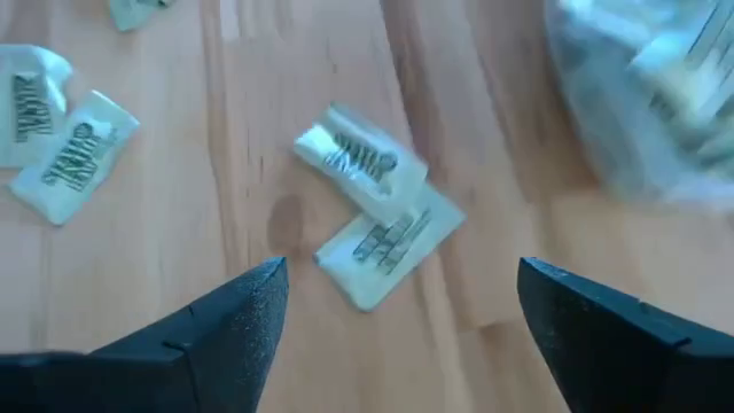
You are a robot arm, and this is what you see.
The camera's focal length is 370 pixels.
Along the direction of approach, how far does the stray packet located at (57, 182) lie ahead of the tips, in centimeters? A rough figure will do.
8 centimeters

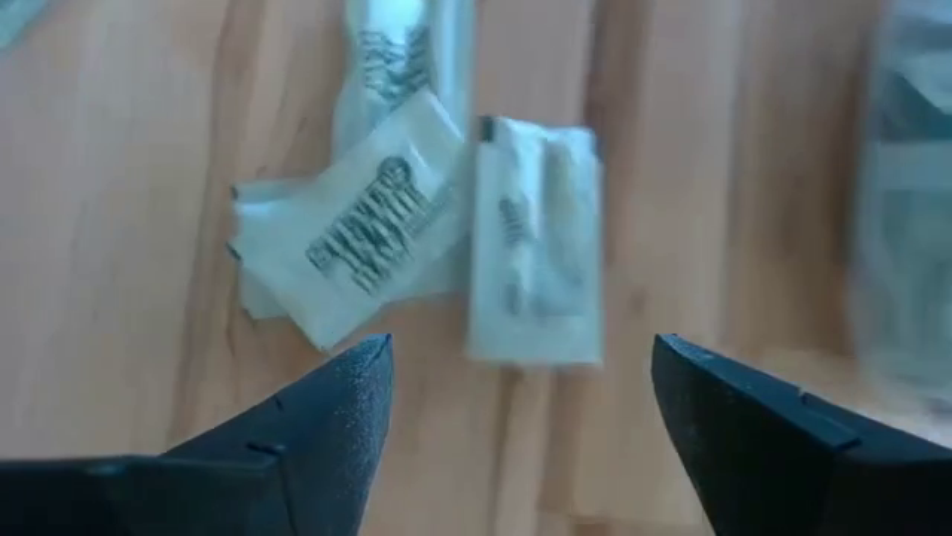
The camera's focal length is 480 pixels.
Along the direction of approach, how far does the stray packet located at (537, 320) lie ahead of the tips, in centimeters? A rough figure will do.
2 centimeters

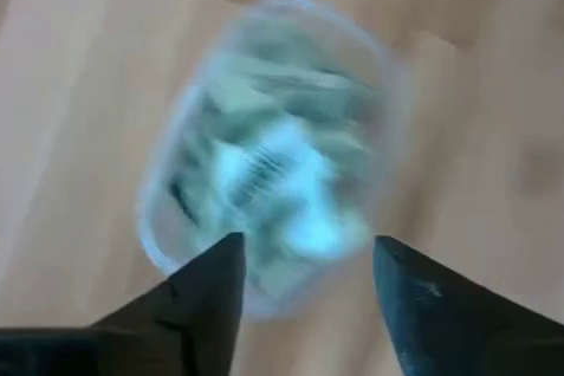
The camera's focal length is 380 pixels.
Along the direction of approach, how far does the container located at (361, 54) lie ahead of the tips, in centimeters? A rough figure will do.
14 centimeters

